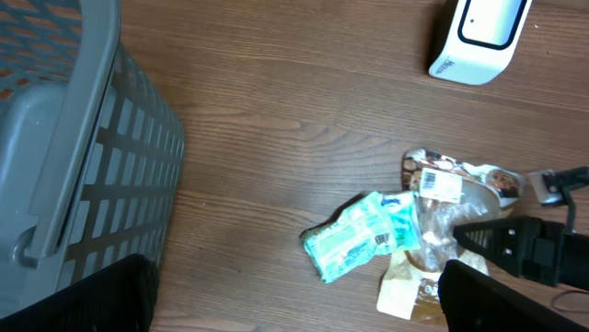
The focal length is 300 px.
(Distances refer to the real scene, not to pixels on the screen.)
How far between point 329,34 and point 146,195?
1.095 feet

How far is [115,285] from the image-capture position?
0.255ft

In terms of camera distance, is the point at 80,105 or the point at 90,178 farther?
the point at 90,178

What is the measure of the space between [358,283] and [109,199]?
0.33 metres

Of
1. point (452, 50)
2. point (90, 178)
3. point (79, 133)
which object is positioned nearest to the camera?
point (79, 133)

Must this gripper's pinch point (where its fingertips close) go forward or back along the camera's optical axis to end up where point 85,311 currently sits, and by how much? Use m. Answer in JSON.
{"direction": "back", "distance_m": 0.029}

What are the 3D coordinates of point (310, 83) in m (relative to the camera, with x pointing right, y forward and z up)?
(0.021, 0.433, 0.121)

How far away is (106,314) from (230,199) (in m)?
0.34

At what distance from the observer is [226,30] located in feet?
1.43

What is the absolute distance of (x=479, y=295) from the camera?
7.7cm

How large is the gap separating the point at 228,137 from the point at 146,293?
1.115 feet

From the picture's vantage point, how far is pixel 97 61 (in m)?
0.15

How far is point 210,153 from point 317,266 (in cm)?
21.0

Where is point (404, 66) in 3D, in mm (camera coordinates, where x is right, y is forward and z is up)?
(161, 441, 148)

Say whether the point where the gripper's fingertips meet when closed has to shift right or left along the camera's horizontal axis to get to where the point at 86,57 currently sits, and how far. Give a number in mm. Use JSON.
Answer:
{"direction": "left", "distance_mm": 103}

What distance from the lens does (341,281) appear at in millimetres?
409

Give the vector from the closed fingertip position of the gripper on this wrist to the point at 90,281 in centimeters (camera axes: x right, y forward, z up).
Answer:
(-4.9, -2.4, 0.6)

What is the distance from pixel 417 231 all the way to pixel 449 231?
0.170ft

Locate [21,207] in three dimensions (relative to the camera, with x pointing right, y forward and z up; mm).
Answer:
(-349, 376, -51)

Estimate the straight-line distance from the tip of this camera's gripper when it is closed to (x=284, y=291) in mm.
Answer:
338

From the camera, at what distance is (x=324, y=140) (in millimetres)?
426

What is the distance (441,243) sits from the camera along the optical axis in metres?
0.41

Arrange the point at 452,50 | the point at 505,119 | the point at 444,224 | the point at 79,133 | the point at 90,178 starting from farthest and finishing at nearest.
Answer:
the point at 505,119, the point at 444,224, the point at 452,50, the point at 90,178, the point at 79,133

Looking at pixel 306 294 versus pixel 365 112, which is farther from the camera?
pixel 365 112

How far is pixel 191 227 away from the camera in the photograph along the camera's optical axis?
16.04 inches

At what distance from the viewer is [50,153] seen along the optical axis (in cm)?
14.5
